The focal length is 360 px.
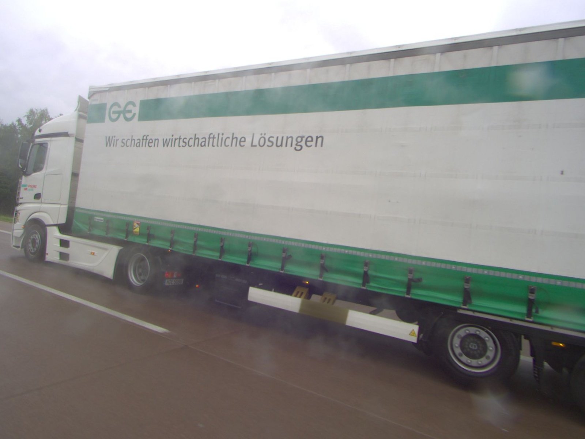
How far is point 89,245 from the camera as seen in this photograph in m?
7.30

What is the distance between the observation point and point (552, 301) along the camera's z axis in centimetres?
396

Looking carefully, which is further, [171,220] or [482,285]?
[171,220]

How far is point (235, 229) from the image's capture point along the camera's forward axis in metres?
5.69

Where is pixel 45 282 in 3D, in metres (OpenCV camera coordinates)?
(-4.57, 1.13, 6.38)

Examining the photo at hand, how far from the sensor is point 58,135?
8196 millimetres

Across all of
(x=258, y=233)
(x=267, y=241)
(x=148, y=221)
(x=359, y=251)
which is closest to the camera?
(x=359, y=251)

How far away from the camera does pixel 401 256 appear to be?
186 inches

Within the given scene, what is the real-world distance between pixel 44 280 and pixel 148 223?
235 centimetres

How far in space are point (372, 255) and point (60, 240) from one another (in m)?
6.85

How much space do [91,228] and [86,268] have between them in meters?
0.81

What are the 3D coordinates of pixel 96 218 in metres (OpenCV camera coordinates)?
(-3.94, -0.02, 7.05)

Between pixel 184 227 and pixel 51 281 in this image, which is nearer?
pixel 184 227

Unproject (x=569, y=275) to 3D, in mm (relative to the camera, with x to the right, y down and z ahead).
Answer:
(2872, 562, 3919)

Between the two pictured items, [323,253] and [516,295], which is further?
[323,253]

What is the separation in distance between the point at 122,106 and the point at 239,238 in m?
3.86

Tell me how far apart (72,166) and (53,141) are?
1068mm

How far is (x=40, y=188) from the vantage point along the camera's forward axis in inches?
332

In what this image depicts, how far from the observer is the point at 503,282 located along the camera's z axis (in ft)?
13.3

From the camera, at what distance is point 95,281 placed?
7.06 meters

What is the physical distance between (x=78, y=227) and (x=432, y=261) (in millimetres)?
7033

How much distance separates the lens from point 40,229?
8155 mm

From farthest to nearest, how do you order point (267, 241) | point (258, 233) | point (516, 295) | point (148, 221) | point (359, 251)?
1. point (148, 221)
2. point (258, 233)
3. point (267, 241)
4. point (359, 251)
5. point (516, 295)
